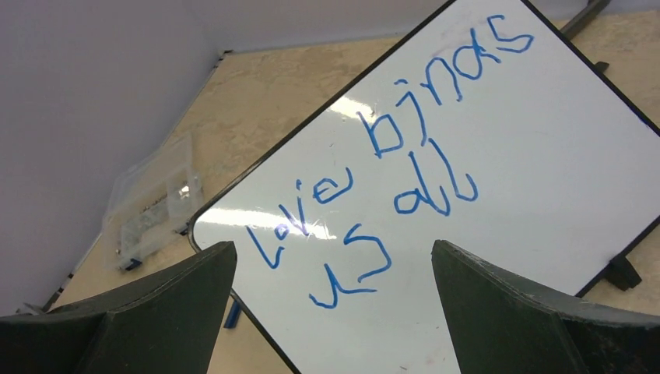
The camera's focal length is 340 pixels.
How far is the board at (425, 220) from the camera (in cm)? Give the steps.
Physical span ≈ 41.4 cm
Opposite edges: (274, 347), (600, 74)
Apparent span = √((600 - 274)² + (347 - 74)²) = 425 px
Depth = focal length × physical span / apparent span = 340 × 41.4 / 425 = 33.1 cm
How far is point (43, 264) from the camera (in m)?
0.658
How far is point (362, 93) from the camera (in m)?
0.336
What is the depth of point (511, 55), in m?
0.337
